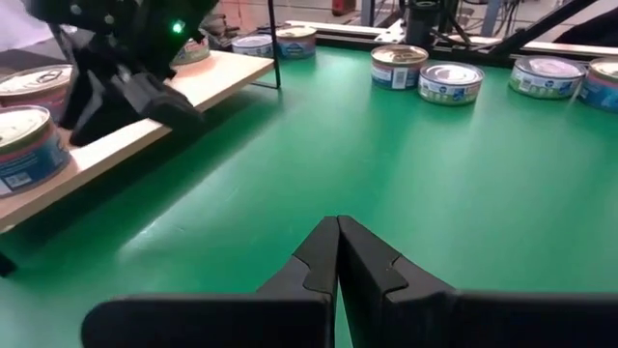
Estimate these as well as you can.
depth order the surface at (229, 151) vs the surface at (484, 213) - farther	the surface at (229, 151)
the surface at (421, 53) to the surface at (548, 96) dist	7.3 in
the surface at (426, 96) camera depth	17.5 in
distance camera to the surface at (275, 99)	18.9 in
dist the surface at (275, 99) to the surface at (421, 74)	8.5 in
depth of the surface at (548, 96)	17.0 in
